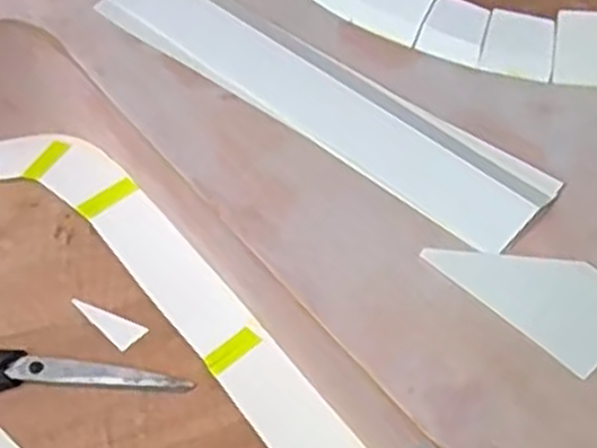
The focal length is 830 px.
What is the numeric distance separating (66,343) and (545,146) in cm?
37.0

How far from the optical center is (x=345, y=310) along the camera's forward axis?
0.466m

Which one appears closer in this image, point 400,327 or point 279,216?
point 400,327

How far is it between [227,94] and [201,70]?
0.028 m

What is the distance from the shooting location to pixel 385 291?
467 millimetres

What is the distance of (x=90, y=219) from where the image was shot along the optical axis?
2.276 feet

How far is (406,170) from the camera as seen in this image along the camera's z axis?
1.670 feet

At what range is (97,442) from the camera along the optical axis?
22.61 inches

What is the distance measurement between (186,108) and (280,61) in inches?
2.75

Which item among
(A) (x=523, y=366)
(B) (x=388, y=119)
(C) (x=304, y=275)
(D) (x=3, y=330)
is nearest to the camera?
(A) (x=523, y=366)

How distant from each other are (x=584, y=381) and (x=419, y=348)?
0.286 ft

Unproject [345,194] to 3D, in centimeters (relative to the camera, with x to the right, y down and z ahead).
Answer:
(2.8, -1.7, 49.9)

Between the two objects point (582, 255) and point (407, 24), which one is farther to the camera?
point (407, 24)

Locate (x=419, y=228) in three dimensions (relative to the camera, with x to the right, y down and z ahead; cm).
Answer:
(7.0, 0.3, 48.1)

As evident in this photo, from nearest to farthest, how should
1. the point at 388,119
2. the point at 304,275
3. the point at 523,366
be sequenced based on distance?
the point at 523,366 → the point at 304,275 → the point at 388,119

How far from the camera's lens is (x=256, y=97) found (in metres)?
0.562

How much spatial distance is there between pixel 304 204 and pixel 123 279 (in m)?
0.215

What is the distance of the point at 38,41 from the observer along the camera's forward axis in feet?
2.215

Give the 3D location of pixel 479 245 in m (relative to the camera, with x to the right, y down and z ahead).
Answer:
(0.103, 0.012, 0.471)

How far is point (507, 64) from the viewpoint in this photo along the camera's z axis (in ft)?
1.831

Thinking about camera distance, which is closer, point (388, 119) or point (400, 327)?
point (400, 327)

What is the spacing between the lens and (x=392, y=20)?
1.932 ft

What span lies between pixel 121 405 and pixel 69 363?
0.051 meters
